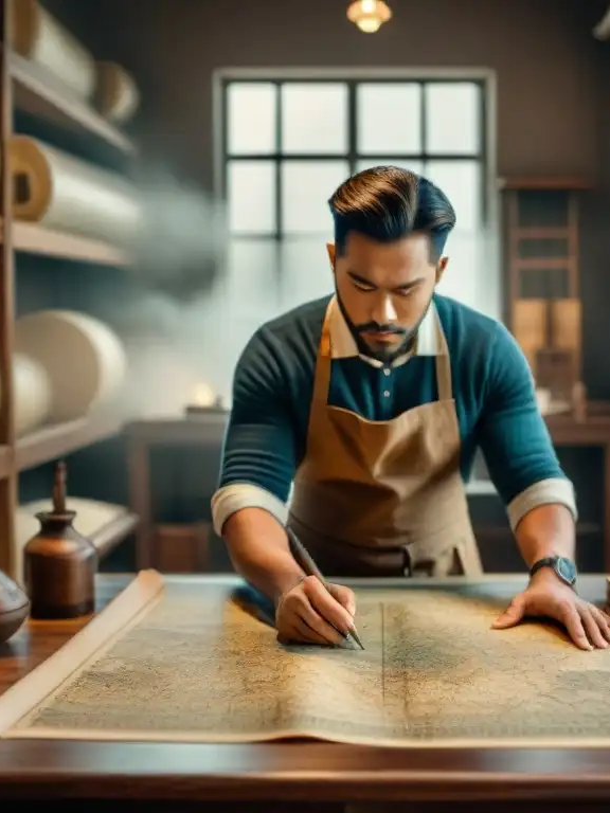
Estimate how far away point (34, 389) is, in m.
4.32
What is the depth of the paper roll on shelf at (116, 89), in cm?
552.0
